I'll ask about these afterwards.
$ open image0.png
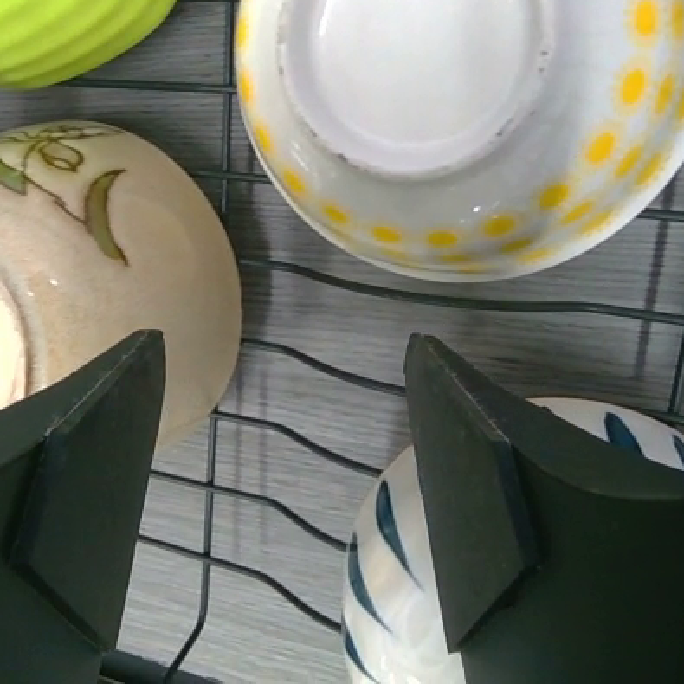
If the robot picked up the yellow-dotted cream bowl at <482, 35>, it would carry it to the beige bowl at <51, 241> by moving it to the left in the frame.
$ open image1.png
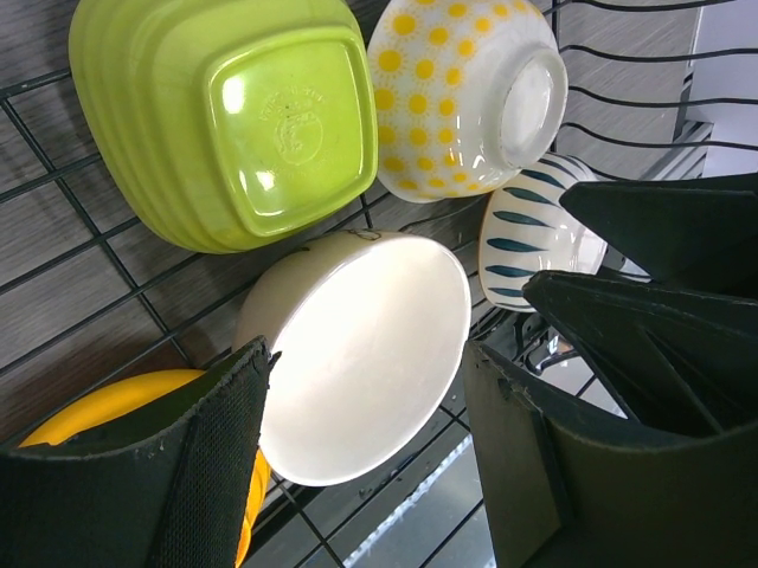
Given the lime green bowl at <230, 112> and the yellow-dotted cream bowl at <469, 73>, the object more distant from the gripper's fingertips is the yellow-dotted cream bowl.
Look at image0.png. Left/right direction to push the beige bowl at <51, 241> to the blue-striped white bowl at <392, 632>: right.
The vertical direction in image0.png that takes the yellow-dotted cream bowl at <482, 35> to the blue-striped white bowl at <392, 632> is down.
